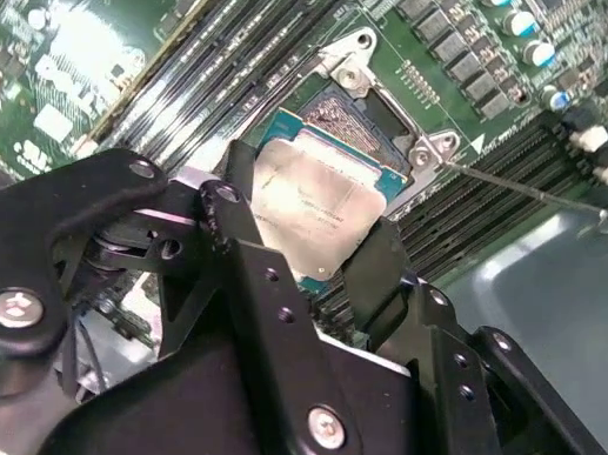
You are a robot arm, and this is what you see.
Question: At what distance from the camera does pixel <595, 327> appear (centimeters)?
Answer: 17.8 centimeters

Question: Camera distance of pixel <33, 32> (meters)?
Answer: 0.176 meters

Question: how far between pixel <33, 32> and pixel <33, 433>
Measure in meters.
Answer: 0.174 meters

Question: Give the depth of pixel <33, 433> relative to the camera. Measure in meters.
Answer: 0.057 meters

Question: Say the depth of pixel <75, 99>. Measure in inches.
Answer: 7.5 inches

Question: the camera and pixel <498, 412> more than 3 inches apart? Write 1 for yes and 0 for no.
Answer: 1

